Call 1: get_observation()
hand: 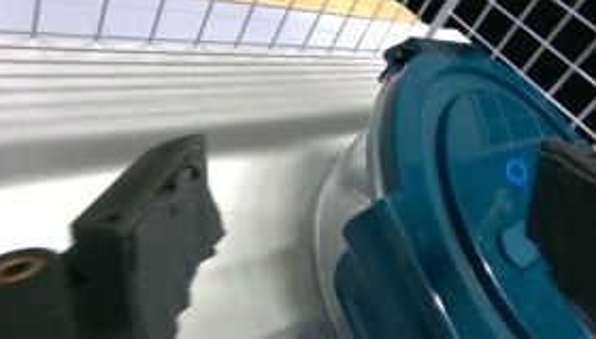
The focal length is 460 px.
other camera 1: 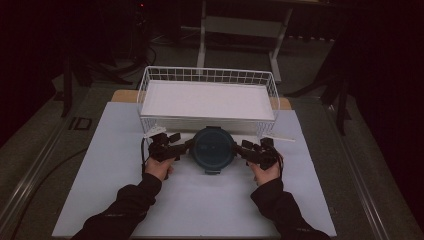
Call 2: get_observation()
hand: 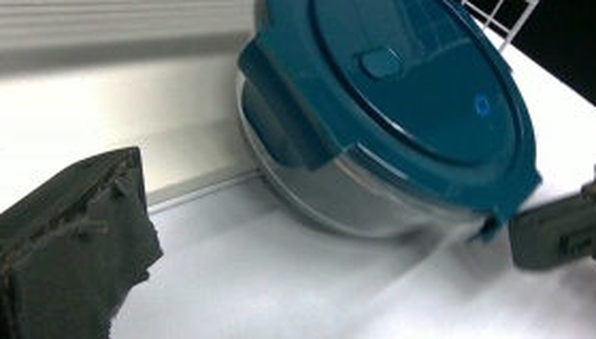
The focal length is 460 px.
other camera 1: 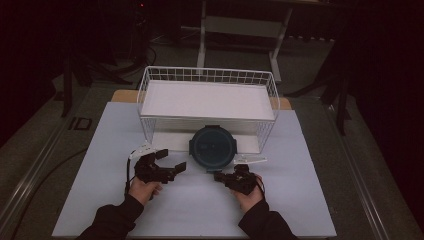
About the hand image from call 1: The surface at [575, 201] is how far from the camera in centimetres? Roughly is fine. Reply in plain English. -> I'd estimate 8 centimeters.
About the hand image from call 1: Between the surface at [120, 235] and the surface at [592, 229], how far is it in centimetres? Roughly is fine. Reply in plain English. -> Close to 8 centimeters.
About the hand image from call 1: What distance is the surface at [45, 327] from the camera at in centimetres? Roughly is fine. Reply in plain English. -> 5 centimeters or so.
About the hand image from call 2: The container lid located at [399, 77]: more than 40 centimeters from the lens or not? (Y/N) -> N
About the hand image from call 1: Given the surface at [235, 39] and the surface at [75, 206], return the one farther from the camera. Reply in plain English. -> The more distant is the surface at [235, 39].
